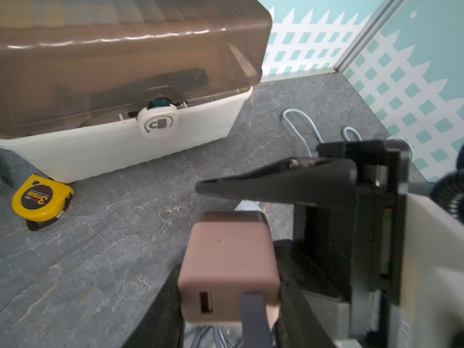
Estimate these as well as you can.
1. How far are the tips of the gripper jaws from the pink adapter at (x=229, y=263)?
2.0 centimeters
